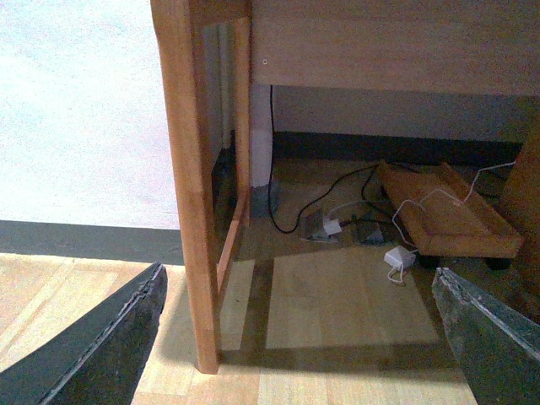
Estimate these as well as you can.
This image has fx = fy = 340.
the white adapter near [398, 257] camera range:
90.2 cm
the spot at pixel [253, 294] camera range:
79.6 cm
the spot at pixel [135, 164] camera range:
69.1 cm
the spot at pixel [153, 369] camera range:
62.9 cm
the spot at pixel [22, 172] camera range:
71.2 cm
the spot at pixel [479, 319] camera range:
8.2 cm
